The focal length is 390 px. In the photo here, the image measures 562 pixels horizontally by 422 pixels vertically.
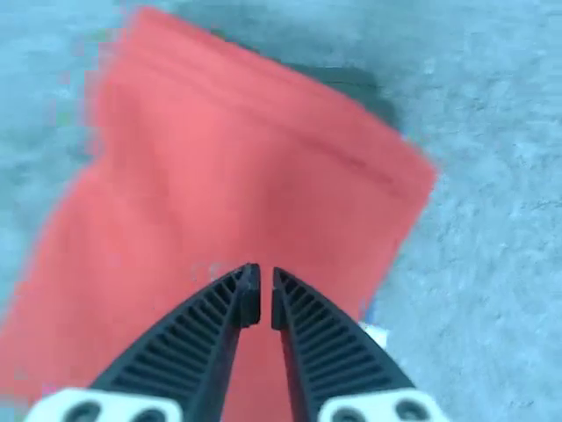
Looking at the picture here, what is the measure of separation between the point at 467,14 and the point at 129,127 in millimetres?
242

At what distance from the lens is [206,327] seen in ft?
0.336

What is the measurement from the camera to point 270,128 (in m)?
0.236

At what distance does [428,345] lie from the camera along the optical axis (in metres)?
0.284

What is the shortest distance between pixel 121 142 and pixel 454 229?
0.754 feet

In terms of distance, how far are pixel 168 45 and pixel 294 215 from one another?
125 mm

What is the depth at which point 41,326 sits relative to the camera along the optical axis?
223 millimetres

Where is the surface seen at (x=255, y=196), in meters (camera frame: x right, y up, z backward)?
(-0.021, 0.009, -0.240)

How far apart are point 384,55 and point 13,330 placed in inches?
11.18

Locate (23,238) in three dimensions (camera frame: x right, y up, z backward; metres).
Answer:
(-0.154, -0.016, -0.230)

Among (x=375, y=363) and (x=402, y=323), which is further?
(x=402, y=323)

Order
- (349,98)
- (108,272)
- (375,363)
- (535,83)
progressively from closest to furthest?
(375,363) < (108,272) < (349,98) < (535,83)

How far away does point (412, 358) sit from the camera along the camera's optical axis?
11.10 inches

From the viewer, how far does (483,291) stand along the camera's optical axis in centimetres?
29.1

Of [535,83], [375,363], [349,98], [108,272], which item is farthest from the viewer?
[535,83]

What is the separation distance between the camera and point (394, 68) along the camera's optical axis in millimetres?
271

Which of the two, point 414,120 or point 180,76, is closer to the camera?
point 180,76

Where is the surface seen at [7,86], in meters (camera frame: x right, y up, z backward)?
(-0.162, 0.072, -0.226)

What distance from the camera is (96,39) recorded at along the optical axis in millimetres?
234

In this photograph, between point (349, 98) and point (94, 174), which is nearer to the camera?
point (94, 174)

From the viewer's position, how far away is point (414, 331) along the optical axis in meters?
0.281

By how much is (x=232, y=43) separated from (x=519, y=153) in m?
0.219

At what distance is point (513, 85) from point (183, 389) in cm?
30.7
